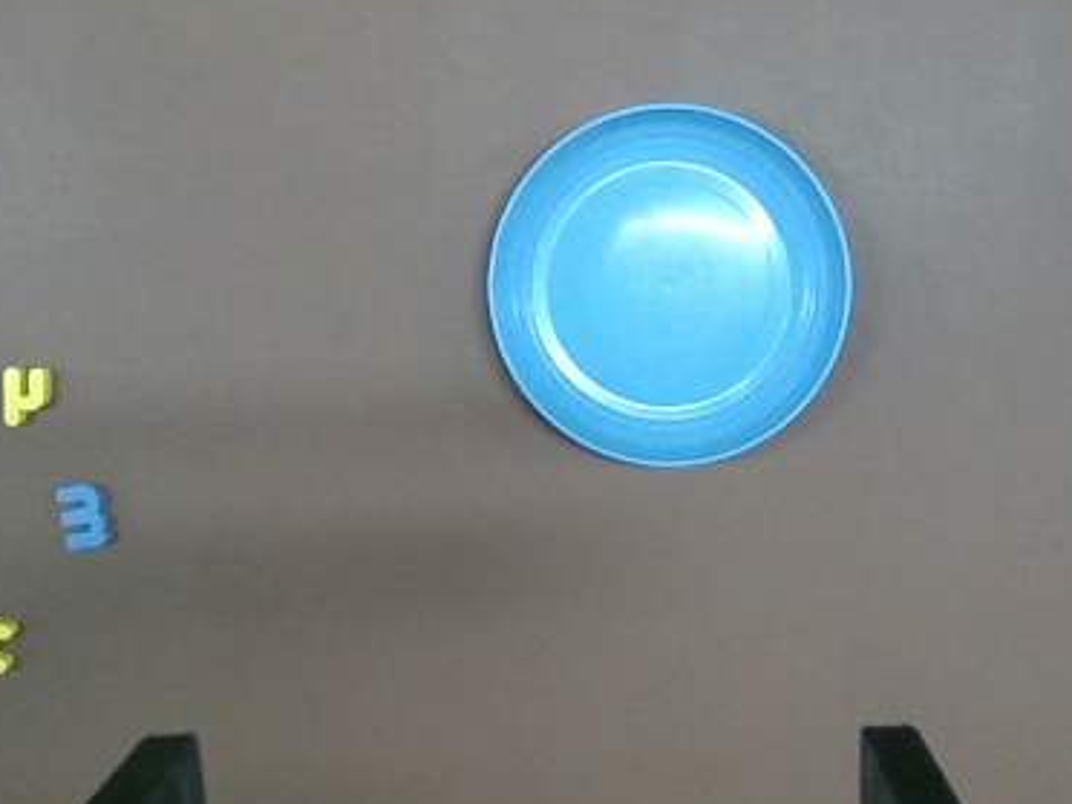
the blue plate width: 0.196 metres
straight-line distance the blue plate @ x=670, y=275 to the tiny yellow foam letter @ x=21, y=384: 0.373 metres
